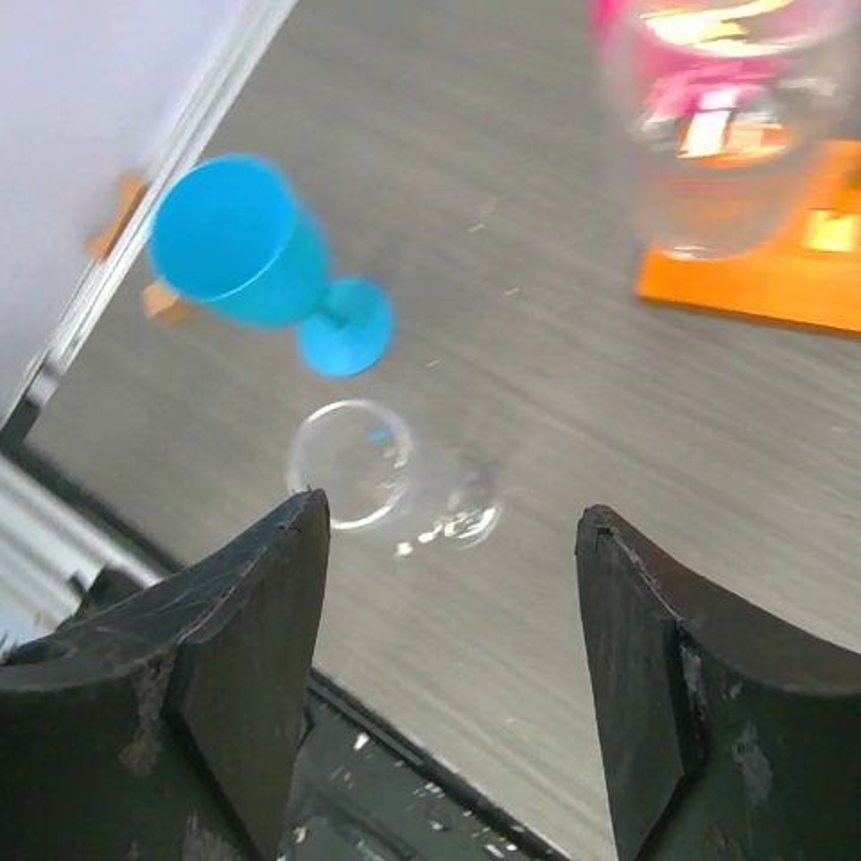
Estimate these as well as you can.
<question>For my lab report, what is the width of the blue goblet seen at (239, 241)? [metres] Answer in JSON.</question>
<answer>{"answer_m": 0.070}</answer>
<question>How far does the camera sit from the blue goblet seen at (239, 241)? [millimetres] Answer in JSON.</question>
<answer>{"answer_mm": 462}</answer>
